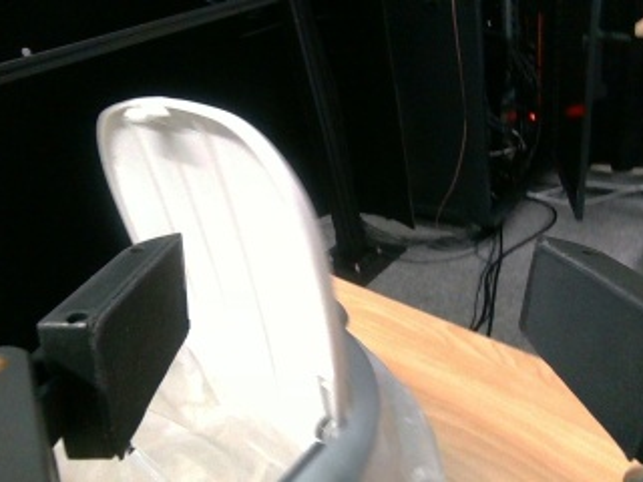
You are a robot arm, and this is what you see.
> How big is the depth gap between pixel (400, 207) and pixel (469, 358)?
3.6 feet
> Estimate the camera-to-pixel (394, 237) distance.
6.0 feet
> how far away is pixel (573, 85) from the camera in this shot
4.8 feet
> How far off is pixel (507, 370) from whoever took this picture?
1.5 feet
